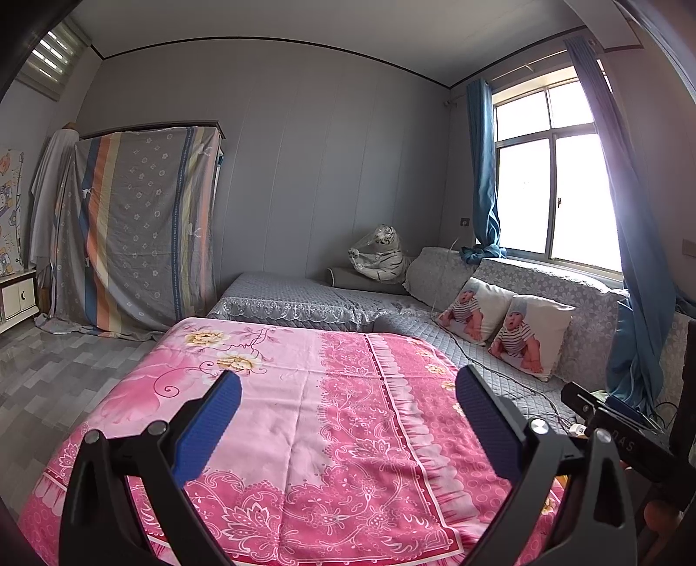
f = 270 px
distance camera to point (265, 185) = 221 cm
front-most of point (560, 212), point (393, 285) = Point (560, 212)
point (356, 109) depth estimate = 225 cm
point-to-point distance point (560, 212)–point (509, 93) = 132 cm
viewer distance to point (342, 193) = 243 cm
